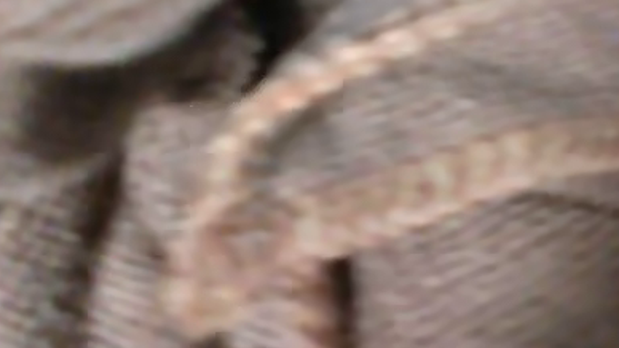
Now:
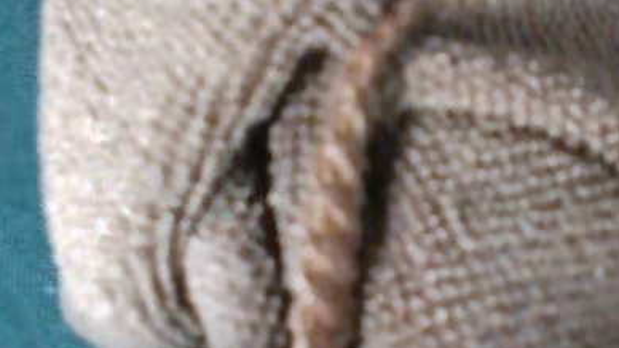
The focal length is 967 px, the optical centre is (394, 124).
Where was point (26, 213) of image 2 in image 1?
out of view
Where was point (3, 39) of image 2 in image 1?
out of view
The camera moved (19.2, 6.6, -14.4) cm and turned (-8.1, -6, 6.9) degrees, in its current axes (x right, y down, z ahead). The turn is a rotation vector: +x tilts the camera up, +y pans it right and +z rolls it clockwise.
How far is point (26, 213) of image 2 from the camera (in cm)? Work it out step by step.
Match in image 1: out of view, so can't triangulate
Estimated depth ≈ 31.1 cm
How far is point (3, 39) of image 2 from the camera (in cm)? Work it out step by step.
Match in image 1: out of view, so can't triangulate
Estimated depth ≈ 29.0 cm
